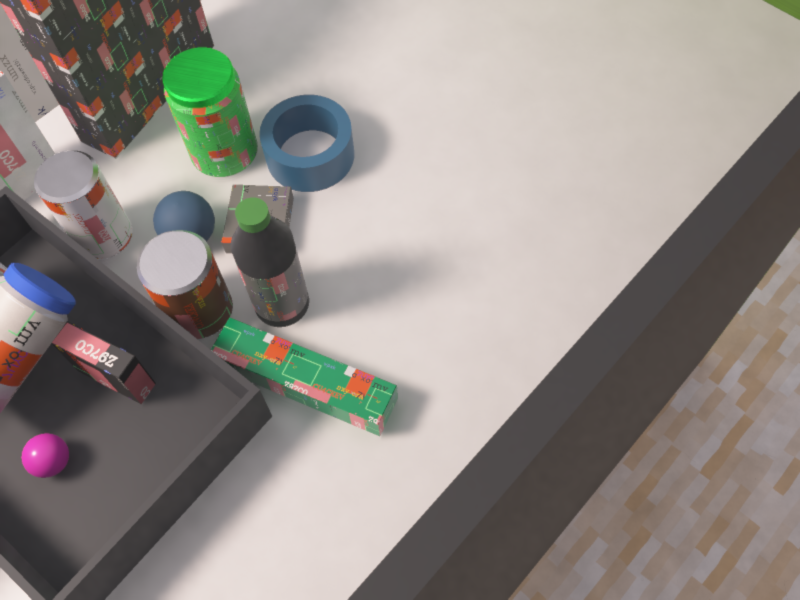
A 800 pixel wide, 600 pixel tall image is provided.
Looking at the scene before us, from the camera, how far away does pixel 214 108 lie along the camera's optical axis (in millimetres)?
899

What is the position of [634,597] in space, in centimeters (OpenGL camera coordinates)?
(44.6, -56.6, -160.4)

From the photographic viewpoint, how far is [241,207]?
76.7cm

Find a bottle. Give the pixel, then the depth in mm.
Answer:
(269, 265), 798 mm

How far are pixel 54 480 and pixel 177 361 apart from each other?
0.546 feet

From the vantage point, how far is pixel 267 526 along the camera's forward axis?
814mm

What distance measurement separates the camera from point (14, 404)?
0.875 m

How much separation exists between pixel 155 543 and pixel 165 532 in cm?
1.3

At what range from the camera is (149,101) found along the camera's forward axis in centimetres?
102.9

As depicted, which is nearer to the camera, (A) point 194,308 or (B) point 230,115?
(A) point 194,308

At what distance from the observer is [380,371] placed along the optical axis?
0.885 m

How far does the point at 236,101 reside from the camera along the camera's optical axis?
3.004ft

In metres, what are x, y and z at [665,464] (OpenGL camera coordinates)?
(0.542, -0.336, -1.720)

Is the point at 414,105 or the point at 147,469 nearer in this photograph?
the point at 147,469

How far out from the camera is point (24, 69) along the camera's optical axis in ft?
4.493

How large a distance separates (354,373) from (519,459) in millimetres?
483

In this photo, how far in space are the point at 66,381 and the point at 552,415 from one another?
65.8cm

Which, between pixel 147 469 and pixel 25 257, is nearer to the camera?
pixel 147 469

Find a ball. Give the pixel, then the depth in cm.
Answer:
(184, 214), 90.6 cm
